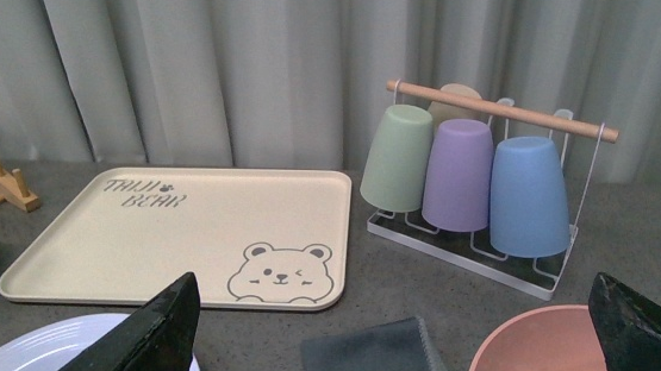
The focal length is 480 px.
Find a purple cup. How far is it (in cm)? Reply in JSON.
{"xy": [457, 178], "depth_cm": 48.6}
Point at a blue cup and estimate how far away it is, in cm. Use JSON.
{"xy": [529, 226], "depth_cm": 45.5}
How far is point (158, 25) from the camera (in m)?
0.631
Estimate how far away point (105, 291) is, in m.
0.520
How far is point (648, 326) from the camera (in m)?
0.082
